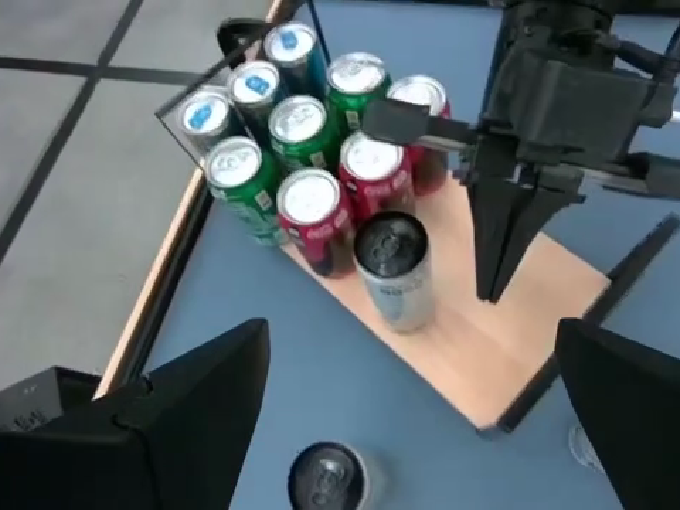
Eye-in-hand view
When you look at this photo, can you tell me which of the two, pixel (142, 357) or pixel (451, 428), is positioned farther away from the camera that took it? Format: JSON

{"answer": "pixel (142, 357)"}

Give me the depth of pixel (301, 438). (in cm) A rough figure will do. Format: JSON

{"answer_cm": 47}

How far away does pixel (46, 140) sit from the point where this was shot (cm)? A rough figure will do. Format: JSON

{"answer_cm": 178}

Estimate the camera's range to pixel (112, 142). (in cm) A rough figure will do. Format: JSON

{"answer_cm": 171}

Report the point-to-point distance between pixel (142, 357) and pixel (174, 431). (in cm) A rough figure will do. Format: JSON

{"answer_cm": 52}

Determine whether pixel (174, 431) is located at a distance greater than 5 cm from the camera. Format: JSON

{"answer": true}

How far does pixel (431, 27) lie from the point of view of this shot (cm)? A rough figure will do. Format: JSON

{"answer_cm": 68}

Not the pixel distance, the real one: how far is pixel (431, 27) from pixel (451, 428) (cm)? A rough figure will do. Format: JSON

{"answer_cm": 56}

